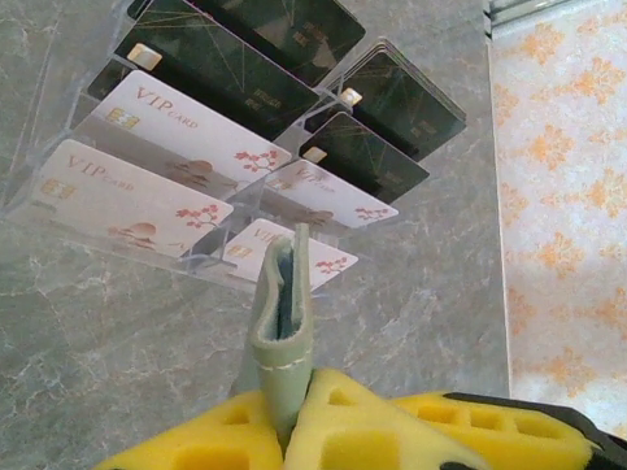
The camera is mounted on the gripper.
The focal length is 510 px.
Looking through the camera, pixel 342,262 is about 315 mm away.
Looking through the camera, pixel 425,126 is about 278 mm away.
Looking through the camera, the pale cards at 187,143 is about 220 mm away.
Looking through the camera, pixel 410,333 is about 449 mm away.
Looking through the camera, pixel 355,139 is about 260 mm away.
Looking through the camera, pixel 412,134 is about 281 mm away.
